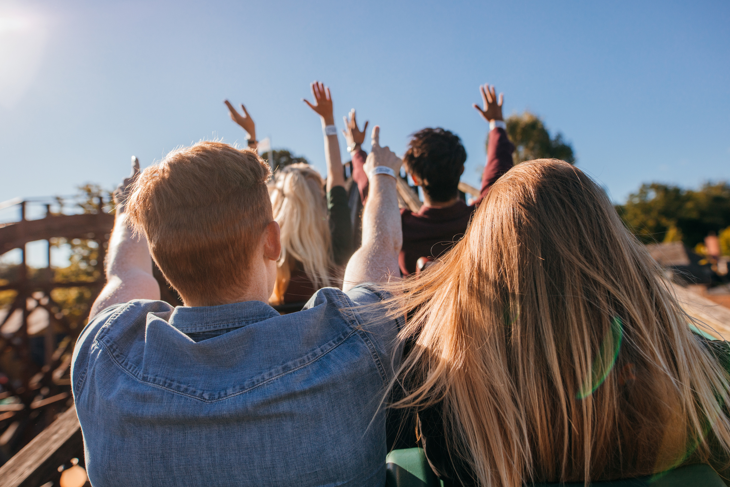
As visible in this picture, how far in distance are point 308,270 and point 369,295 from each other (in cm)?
102

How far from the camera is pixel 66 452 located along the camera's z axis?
5.21 feet

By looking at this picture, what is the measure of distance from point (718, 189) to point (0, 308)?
247 feet

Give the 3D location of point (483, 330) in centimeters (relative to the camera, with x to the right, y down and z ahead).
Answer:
(28, 21, 91)

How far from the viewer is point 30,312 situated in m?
6.39

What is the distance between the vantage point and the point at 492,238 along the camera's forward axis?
95 centimetres

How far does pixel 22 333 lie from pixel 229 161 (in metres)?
7.39

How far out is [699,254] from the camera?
105 feet

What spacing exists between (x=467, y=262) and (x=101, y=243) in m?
7.73

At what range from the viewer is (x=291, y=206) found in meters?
2.18

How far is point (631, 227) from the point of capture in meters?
1.17

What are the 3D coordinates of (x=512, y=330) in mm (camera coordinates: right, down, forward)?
(342, 201, 883)

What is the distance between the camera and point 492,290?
0.92 m

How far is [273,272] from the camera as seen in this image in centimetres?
116

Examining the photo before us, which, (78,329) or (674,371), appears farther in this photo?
(78,329)

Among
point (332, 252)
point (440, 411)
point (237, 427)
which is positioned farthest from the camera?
point (332, 252)

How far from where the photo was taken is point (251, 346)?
86 cm

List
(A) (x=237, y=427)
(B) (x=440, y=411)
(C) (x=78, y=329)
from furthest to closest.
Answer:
(C) (x=78, y=329)
(B) (x=440, y=411)
(A) (x=237, y=427)

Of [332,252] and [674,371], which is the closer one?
[674,371]

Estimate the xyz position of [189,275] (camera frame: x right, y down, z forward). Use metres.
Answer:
(-0.46, 0.08, 1.00)

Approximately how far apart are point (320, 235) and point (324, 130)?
80 centimetres

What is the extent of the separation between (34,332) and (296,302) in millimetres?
17562

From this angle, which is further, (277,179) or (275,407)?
(277,179)
